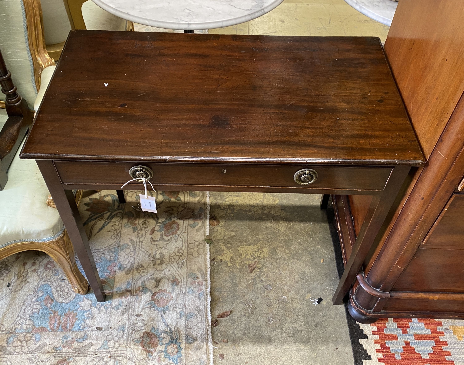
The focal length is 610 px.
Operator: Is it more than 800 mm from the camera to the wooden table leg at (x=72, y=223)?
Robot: yep
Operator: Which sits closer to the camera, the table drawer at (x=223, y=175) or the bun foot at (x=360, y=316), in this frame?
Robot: That would be the table drawer.
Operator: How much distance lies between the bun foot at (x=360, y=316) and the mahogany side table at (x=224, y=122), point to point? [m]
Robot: Roughly 0.738 m.
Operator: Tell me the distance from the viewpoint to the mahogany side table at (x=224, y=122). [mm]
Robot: That's 1372 mm.
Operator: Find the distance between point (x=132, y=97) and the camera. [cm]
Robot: That's 142.4 cm.
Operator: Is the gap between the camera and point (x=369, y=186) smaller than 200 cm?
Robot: yep
